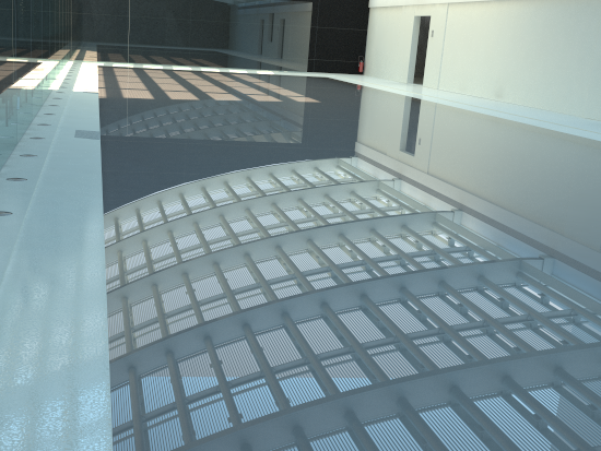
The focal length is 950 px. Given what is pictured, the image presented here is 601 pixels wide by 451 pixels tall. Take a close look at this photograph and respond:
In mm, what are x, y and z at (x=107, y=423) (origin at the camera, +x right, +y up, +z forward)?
(-745, -761, 3587)

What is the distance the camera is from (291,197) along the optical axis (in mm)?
9246

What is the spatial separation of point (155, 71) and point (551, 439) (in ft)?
102

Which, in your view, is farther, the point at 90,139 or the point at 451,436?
the point at 90,139

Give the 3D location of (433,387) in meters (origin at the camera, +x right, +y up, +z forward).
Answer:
(0.60, -0.73, 4.30)

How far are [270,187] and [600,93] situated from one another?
14.2m

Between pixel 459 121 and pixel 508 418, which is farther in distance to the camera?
pixel 459 121

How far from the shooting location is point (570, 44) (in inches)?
928

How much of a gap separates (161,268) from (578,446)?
10.3 ft

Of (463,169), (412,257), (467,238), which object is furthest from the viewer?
(463,169)

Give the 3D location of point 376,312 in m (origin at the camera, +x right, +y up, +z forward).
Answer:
(0.43, -0.50, 5.45)

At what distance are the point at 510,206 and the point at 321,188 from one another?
6.13ft

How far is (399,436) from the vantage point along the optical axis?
3.71 m

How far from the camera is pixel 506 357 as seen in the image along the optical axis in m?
4.82

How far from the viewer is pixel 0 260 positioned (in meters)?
5.82

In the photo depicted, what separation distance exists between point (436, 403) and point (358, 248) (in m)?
3.11

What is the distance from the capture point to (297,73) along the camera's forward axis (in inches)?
1507

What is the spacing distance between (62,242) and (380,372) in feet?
9.79

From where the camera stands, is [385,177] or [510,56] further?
[510,56]

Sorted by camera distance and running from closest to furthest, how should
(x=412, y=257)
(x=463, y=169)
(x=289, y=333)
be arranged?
1. (x=289, y=333)
2. (x=412, y=257)
3. (x=463, y=169)

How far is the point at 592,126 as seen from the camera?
2025cm

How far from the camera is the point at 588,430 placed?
12.9 feet

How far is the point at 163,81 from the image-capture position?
1097 inches
